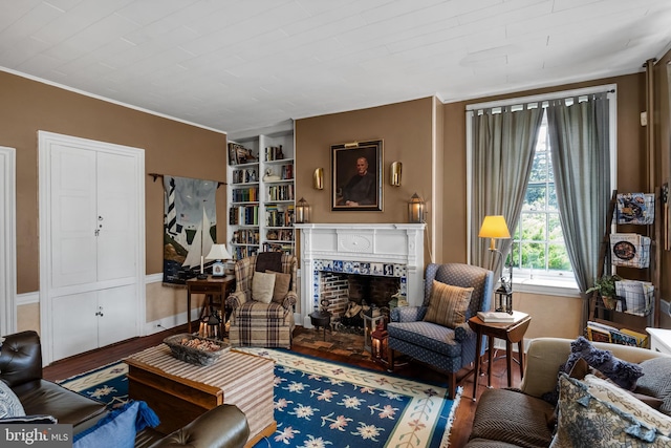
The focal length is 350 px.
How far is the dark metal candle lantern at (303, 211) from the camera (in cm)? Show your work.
Edge pixels: (302, 197), (302, 223)
Real span ≈ 35.1 cm
Span in the image = 223 - 197 = 26 px
Distance from the camera = focal length * real span / span in the image = 350 * 35.1 / 26 = 472.5 cm
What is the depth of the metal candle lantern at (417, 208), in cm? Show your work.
Edge pixels: (415, 192), (416, 223)
Real span ≈ 33.5 cm
Span in the image = sqrt((416 - 415)^2 + (223 - 192)^2) = 31 px
Distance from the camera = focal length * real span / span in the image = 350 * 33.5 / 31 = 378.2 cm
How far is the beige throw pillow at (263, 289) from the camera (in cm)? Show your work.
Edge pixels: (264, 272), (264, 303)
Real span ≈ 38.2 cm
Span in the image = 303 - 272 = 31 px
Distance from the camera = focal length * real span / span in the image = 350 * 38.2 / 31 = 431.3 cm
